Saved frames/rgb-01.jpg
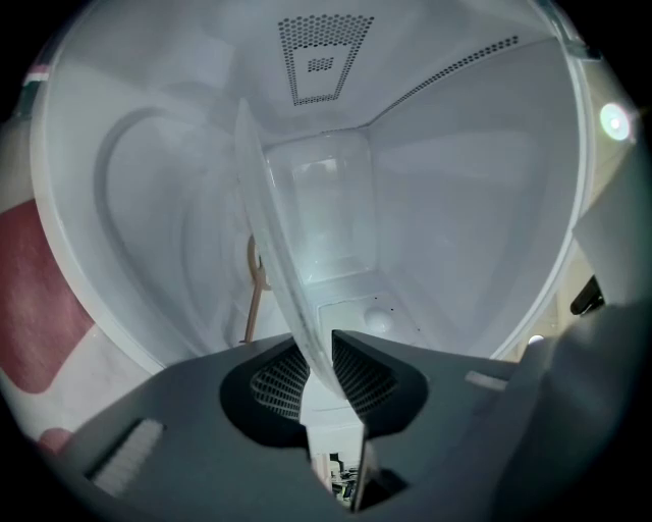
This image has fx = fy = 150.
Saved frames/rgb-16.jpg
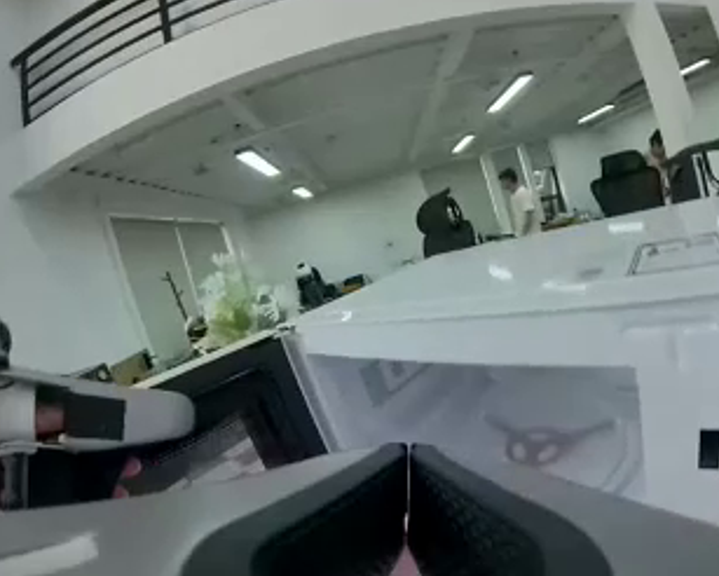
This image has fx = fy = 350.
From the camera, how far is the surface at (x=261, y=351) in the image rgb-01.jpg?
About 3 in.
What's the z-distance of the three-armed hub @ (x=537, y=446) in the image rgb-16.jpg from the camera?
About 13 in.
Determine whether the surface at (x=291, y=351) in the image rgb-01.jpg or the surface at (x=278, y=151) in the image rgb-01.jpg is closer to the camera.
The surface at (x=291, y=351) in the image rgb-01.jpg.
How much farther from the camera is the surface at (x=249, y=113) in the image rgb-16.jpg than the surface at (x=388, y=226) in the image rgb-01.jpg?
104 in.
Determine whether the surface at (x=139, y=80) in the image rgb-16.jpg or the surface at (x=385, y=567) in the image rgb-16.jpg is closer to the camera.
The surface at (x=385, y=567) in the image rgb-16.jpg.
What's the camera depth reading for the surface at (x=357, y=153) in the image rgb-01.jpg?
About 9 in.
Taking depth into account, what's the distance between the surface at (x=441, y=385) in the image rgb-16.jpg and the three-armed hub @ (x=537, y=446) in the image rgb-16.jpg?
About 7 in.
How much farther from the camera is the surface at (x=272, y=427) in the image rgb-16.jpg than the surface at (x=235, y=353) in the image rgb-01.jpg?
10 in.
